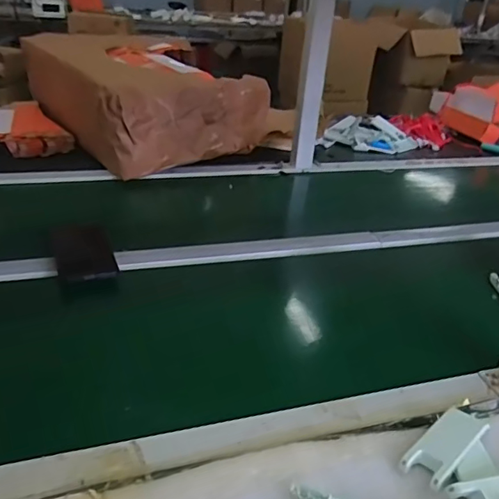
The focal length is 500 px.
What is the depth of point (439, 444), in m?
0.457
